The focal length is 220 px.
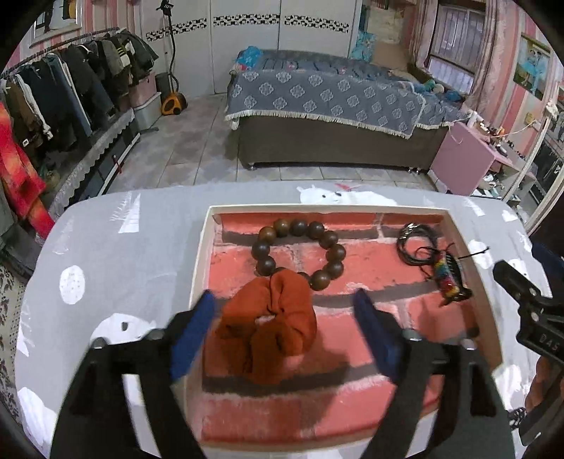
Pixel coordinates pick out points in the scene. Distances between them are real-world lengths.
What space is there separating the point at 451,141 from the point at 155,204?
196.5cm

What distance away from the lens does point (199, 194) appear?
0.938 feet

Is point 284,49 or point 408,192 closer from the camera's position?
point 408,192

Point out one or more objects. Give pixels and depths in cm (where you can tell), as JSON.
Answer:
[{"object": "shallow white-rimmed tray", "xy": [199, 268], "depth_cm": 19.1}, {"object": "bed", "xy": [328, 106], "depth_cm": 114.7}, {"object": "orange scrunchie", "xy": [270, 328], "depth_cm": 15.0}, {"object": "black braided cord bracelet", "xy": [418, 244]}, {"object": "clothes rack", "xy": [53, 99]}, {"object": "brown wooden bead bracelet", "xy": [300, 252]}]

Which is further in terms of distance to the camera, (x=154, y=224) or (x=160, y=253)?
(x=154, y=224)

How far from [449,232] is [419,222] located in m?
0.054

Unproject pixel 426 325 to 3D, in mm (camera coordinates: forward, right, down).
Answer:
(185, 160, 103)

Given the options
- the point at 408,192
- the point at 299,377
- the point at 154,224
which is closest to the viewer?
the point at 299,377

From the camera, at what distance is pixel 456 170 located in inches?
50.76

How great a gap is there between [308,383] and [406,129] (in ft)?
5.486

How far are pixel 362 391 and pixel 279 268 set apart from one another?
148 millimetres

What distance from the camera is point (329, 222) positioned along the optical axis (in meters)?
0.261

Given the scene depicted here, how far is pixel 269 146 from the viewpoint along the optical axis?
1369 millimetres

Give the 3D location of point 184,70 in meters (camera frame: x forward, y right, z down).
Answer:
(2.223, -1.391, -2.284)

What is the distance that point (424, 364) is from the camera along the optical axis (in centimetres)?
5.4

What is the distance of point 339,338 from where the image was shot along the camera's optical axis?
0.182 meters

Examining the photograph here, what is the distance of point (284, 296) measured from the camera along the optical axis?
0.173m

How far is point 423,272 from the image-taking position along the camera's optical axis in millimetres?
226
